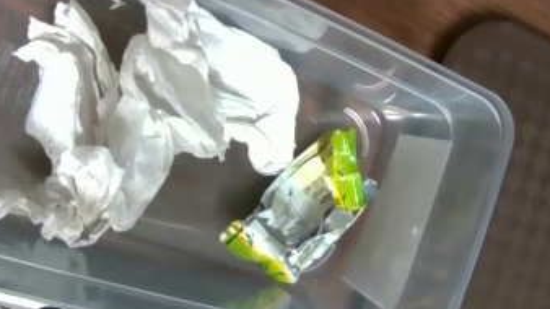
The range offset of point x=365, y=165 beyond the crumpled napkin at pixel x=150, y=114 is 0.085 metres.
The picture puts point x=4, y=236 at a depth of 0.241 metres.
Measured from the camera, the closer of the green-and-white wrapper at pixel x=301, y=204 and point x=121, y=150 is point x=121, y=150.
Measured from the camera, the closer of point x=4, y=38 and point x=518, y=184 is point x=4, y=38.
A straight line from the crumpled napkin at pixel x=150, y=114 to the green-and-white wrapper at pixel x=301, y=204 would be 0.107 metres long.
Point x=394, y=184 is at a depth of 0.292 metres.
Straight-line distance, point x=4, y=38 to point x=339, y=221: 0.187 metres.
